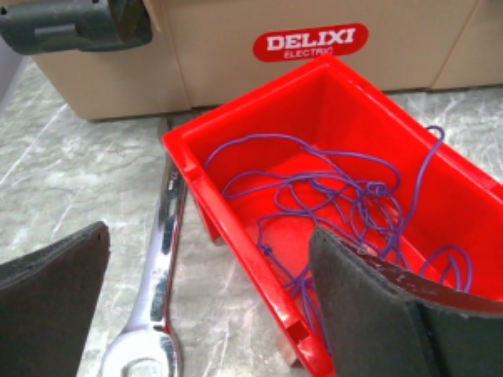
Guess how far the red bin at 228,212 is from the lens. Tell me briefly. Close to 6.5 inches.
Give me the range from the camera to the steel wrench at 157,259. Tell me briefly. 9.0 inches or so.
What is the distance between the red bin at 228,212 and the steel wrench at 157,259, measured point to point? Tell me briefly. Straight line: 3.5 inches.
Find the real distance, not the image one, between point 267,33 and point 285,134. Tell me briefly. Looks like 2.7 inches.
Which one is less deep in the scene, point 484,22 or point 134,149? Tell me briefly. Point 484,22 is closer to the camera.
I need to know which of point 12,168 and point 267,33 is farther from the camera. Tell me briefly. Farther: point 12,168
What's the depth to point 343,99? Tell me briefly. Close to 8.5 inches.
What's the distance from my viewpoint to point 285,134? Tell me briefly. Its depth is about 9.3 inches.
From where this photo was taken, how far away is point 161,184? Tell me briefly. About 10.5 inches.
